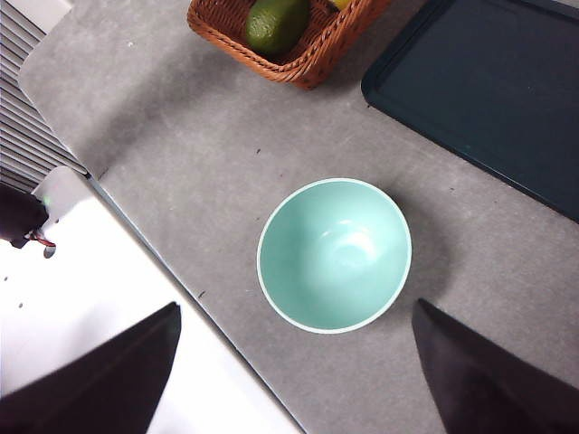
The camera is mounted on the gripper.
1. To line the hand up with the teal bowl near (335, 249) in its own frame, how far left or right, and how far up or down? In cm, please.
3.4 centimeters to the right, 8.6 centimeters down
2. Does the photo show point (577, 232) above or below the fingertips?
Above
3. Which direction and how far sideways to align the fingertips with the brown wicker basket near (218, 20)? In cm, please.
9.0 centimeters to the left
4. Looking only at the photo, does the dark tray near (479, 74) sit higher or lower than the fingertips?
Higher
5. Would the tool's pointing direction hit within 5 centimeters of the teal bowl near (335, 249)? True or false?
False
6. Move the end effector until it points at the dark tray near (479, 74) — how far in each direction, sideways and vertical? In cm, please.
16.4 centimeters to the right, 5.7 centimeters up
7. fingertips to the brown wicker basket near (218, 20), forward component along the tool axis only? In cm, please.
41.8 centimeters
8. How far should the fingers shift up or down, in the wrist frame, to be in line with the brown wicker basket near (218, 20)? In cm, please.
11.1 centimeters up
